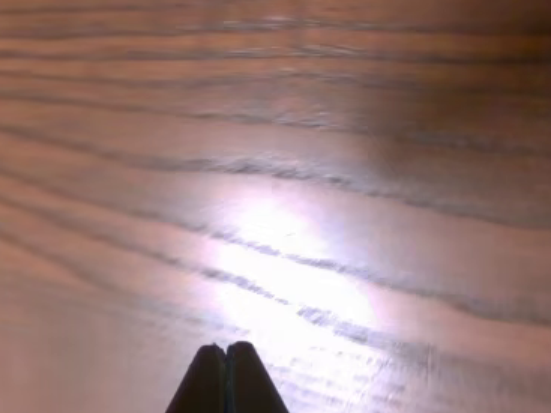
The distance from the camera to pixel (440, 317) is 5.2 in.
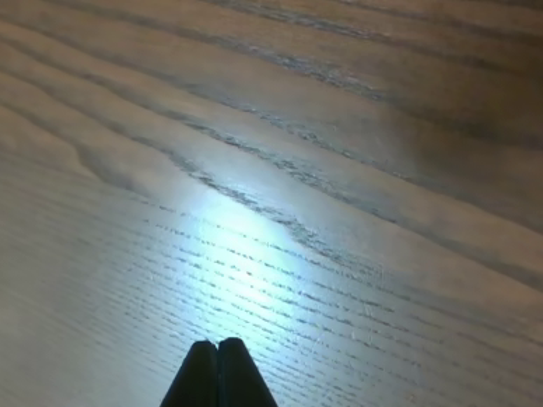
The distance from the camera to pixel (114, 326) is 7.8 in.
